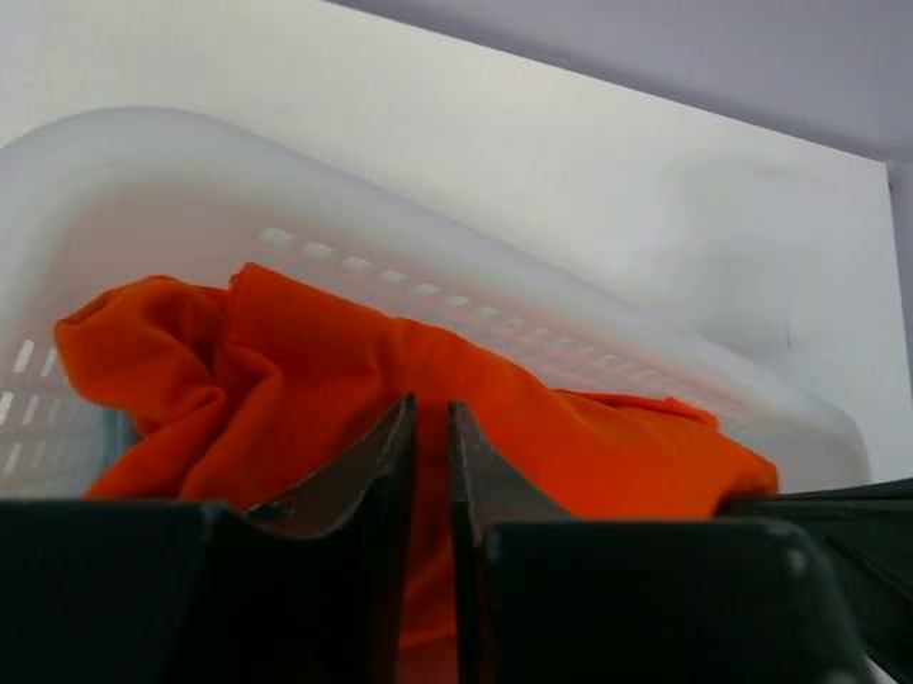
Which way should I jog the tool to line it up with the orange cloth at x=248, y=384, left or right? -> It's left for the orange cloth at x=248, y=384.
